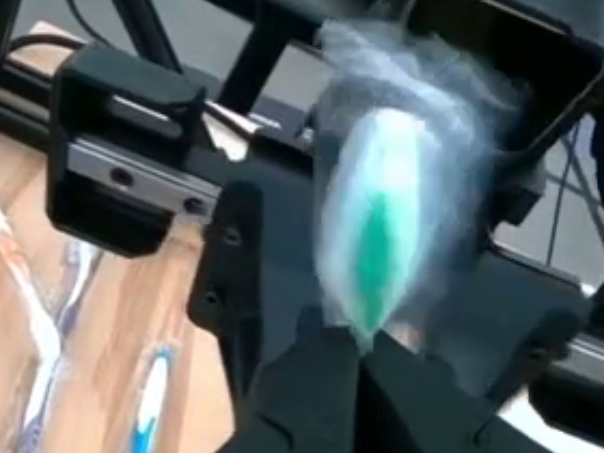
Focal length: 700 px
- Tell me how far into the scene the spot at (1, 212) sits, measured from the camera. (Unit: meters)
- 0.489 m
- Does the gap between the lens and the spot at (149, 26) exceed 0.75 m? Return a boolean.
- False
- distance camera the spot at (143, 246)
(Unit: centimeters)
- 20.1 cm
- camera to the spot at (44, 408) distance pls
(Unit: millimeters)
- 409 mm
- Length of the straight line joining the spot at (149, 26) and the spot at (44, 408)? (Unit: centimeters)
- 26.7 cm
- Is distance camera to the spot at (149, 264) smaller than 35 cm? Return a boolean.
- False
